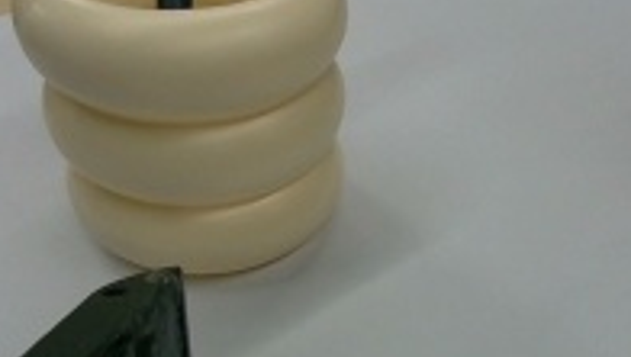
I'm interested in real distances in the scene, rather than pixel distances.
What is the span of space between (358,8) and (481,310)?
0.816 feet

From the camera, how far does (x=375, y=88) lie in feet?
1.197

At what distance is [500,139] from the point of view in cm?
32.9

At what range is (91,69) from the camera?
0.207 metres

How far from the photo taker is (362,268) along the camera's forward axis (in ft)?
0.856

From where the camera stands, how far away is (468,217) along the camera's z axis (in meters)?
0.284

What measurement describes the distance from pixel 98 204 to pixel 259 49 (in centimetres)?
8.1

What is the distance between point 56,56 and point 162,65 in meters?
0.032

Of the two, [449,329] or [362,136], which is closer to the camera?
[449,329]

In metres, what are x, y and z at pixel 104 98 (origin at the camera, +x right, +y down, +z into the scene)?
(-0.059, -0.022, 0.210)

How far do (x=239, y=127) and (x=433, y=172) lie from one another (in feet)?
0.384

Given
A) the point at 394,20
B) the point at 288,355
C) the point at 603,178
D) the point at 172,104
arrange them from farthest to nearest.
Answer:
the point at 394,20 > the point at 603,178 > the point at 288,355 > the point at 172,104

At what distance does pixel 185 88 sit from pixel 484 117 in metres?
0.183

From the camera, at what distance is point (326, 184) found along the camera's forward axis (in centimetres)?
26.1

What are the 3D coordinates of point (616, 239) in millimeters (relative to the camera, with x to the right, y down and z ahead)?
(123, 24, 273)

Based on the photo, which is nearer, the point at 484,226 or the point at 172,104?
the point at 172,104

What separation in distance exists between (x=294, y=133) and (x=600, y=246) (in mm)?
134

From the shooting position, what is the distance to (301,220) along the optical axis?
254mm

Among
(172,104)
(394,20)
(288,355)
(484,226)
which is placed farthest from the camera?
(394,20)

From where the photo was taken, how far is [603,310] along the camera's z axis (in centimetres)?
24.3

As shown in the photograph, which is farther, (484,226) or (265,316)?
(484,226)

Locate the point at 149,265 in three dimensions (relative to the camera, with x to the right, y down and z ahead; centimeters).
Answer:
(-5.7, 3.1, 24.9)

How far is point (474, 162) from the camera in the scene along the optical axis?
315 millimetres
